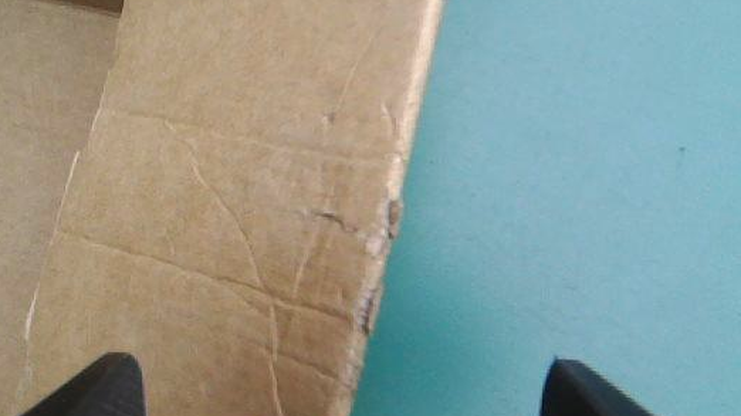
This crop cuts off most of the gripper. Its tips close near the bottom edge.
To reach the box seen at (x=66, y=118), the hand has to go left.
The axial distance from the jaws to the box is 0.18 meters.
In the end effector frame, the vertical misalignment between the approach axis and the box is 0.01 meters up.
